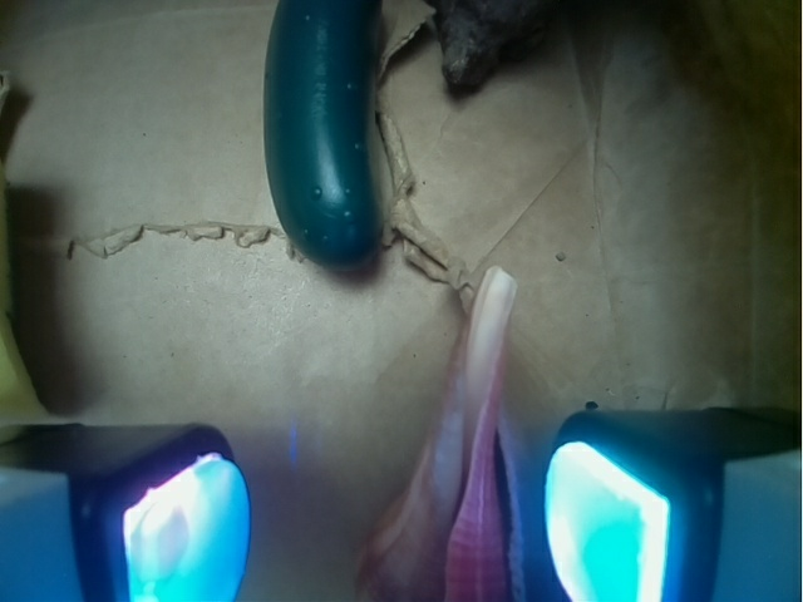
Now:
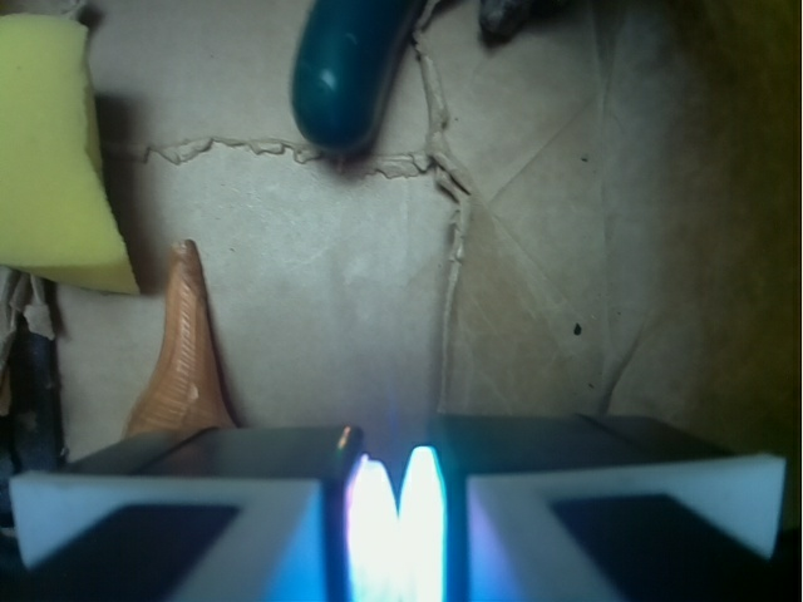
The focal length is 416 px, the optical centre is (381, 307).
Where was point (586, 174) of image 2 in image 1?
[581, 235]
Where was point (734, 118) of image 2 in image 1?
[753, 158]
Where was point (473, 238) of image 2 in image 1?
[455, 322]
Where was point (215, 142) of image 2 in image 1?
[146, 230]
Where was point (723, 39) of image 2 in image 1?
[730, 66]
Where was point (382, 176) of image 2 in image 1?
hidden
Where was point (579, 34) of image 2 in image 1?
[558, 76]
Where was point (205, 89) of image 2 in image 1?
[134, 171]
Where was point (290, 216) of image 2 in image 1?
[234, 309]
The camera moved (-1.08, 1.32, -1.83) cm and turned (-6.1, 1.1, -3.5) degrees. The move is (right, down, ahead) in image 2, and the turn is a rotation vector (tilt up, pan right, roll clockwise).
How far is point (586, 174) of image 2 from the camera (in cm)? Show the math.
In image 1: (581, 235)
Lens distortion: small
Corrected for the turn = (581, 235) rotated by (6.1, -1.1, 3.5) degrees = (581, 202)
Shift in y = 202 - 174 = 28 px
Pixels from centre = 202 - 307 = -105 px
Depth = (focal length · move down - pixels from centre · move ahead) / shift = (416 · 1.32 - (-105) · (-1.83)) / 28 = (549.12 - 192.15) / 28 = 356.97 / 28 = 12.7 cm
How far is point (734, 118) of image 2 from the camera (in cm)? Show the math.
In image 1: (753, 158)
Lens distortion: too large to triangulate
Depth by eye ≈ 9.5 cm
